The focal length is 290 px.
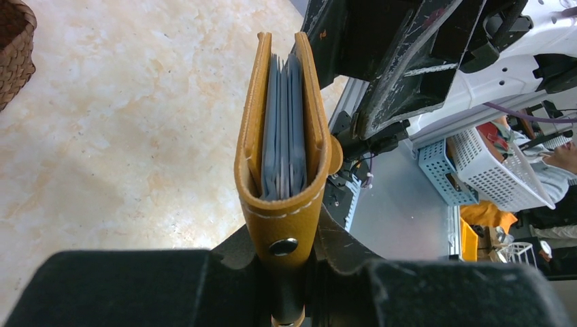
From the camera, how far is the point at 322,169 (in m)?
0.063

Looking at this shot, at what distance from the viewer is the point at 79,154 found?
29.3 cm

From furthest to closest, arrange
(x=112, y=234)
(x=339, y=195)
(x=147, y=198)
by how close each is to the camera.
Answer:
(x=339, y=195) → (x=147, y=198) → (x=112, y=234)

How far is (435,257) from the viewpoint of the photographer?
750 millimetres

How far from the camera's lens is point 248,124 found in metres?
0.071

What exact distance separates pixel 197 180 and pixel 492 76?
17.68 inches

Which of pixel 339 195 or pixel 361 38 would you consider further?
pixel 339 195

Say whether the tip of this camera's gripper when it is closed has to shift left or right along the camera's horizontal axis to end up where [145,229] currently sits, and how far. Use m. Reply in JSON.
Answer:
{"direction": "left", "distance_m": 0.157}

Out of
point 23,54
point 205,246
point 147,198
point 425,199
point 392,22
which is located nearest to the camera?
point 392,22

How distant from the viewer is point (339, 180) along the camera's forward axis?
56.1 cm

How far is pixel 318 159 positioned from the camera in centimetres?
6.8

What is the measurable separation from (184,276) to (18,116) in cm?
34.3

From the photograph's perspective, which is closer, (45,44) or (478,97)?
(45,44)

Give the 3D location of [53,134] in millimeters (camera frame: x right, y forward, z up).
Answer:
(-234, 283, 28)

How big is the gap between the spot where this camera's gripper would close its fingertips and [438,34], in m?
0.118

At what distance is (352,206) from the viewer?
0.573 metres

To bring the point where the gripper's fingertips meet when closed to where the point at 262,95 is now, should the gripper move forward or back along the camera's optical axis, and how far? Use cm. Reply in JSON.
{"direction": "back", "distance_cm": 6.8}

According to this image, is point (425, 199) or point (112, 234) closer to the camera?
point (112, 234)

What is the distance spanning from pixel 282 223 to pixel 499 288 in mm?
39

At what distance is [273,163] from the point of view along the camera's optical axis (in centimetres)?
6.8

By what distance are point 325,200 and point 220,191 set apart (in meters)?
0.202

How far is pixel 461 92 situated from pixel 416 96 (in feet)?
1.168

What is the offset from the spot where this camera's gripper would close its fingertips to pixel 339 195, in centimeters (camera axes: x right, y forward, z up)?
(8.6, 40.4, -4.1)

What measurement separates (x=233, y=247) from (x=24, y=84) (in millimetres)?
320

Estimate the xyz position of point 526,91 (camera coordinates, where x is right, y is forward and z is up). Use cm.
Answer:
(34.1, 42.6, 10.5)

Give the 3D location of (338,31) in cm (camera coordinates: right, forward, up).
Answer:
(2.7, 17.4, 7.8)

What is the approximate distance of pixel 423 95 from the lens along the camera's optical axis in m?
0.169
